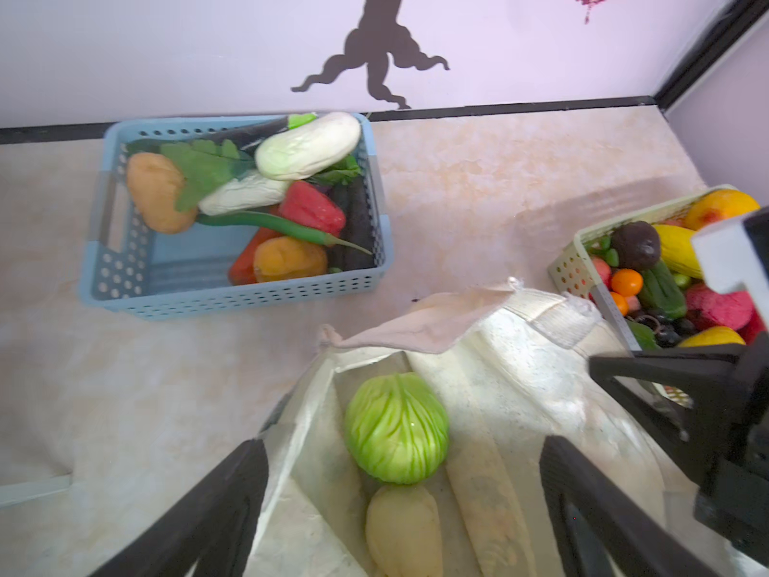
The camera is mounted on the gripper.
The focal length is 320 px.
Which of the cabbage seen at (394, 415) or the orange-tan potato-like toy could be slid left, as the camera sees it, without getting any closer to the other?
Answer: The orange-tan potato-like toy.
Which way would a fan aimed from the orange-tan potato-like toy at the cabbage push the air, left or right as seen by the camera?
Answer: Right.
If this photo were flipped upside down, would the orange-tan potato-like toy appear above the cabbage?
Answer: No.
